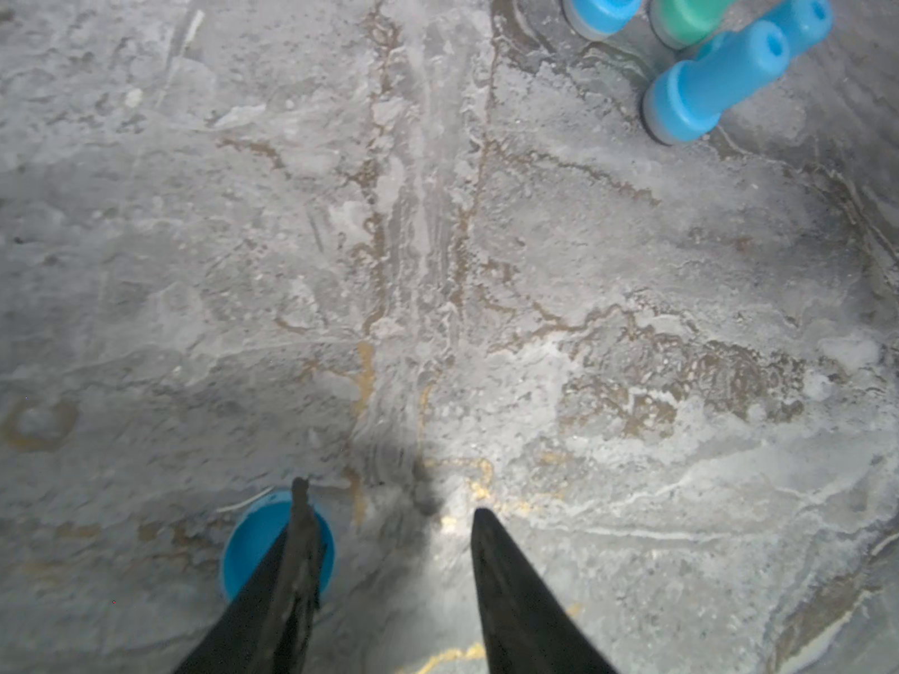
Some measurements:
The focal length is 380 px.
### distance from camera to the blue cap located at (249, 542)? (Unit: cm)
9.0

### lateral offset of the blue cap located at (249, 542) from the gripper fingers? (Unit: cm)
3.5 left

